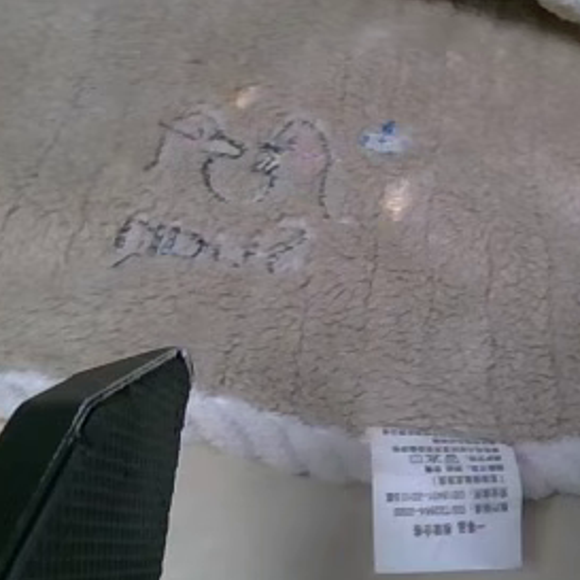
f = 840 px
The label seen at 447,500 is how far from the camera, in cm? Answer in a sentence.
The distance from the camera to the label seen at 447,500 is 14.1 centimeters.

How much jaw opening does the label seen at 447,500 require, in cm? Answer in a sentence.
The label seen at 447,500 measures 2.5 centimeters across.

